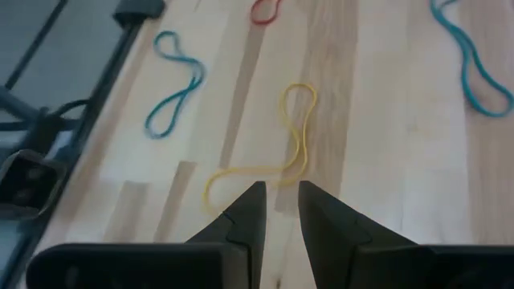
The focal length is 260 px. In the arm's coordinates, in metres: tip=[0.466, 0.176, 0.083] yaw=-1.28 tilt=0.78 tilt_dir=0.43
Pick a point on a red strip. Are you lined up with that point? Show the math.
Red strip: at (258, 21)
Where the gripper would land, going straight down: (288, 220)
Gap right in the picture: about -0.023 m
Gap up in the picture: about 0.202 m
Picture right, in the arm's axes = (cos(yaw), sin(yaw)) = (cos(-1.28), sin(-1.28)) = (0.287, -0.958)
Picture up, in the arm's axes = (-sin(yaw), cos(yaw)) = (0.958, 0.287)
Move = gap right * picture right + gap up * picture up = -0.023 * (0.287, -0.958) + 0.202 * (0.958, 0.287) = (0.187, 0.080) m
New position = tip + move = (0.466, 0.176) + (0.187, 0.080) = (0.653, 0.256) m
Distance to move = sqrt(0.187^2 + 0.080^2) = 0.203 m
Lined up (within 0.02 m)? 0.203 >= 0.02, so no
